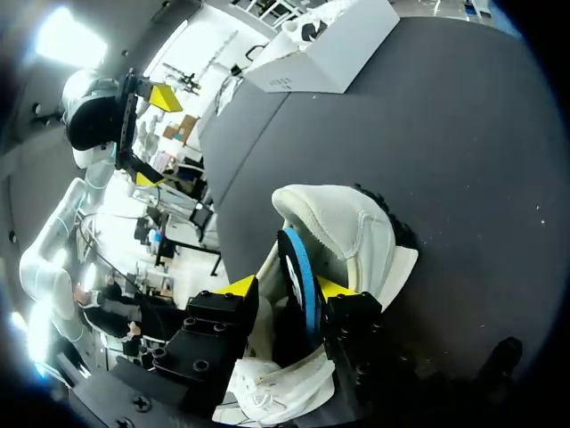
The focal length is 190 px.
In camera coordinates, the spot at pixel (163, 198) has a depth of 1.76 m.
Looking through the camera, the spot at pixel (161, 290) is about 3.45 m away.
The spot at pixel (156, 176) sits 0.19 m from the camera.
From the viewpoint of this photo, the spot at pixel (214, 69) is 2.83 m away.
The distance between the lens and the spot at pixel (289, 163) is 0.31 m.
